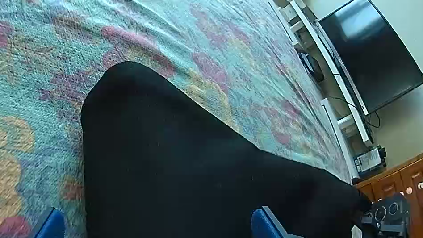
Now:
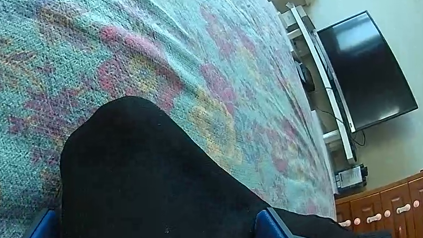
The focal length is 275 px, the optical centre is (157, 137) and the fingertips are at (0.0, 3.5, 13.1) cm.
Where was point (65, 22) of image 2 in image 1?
[74, 25]
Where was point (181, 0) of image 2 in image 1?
[170, 2]
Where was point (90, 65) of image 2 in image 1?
[96, 54]
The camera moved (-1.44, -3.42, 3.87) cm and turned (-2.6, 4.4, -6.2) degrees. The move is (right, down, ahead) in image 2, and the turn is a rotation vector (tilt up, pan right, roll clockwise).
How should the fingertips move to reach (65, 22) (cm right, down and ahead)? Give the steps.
Match in image 1: (74, 25)
Lens distortion: too large to triangulate
Depth ≈ 14.1 cm
Right of the camera ≈ -5.3 cm
Down from the camera ≈ -6.6 cm
From the fingertips = (right, down, depth) - fingertips = (-5.3, -6.6, 14.1) - (0.0, 3.5, 13.1) = (-5.3, -10.1, 1.0) cm
Between the fingers? no
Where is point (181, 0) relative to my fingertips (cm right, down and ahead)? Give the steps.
Match in image 1: (170, 2)
Lens distortion: too large to triangulate
Depth ≈ 28.0 cm
Right of the camera ≈ 2.7 cm
Down from the camera ≈ -15.4 cm
From the fingertips = (right, down, depth) - fingertips = (2.7, -15.4, 28.0) - (0.0, 3.5, 13.1) = (2.7, -18.9, 14.9) cm
Between the fingers? no
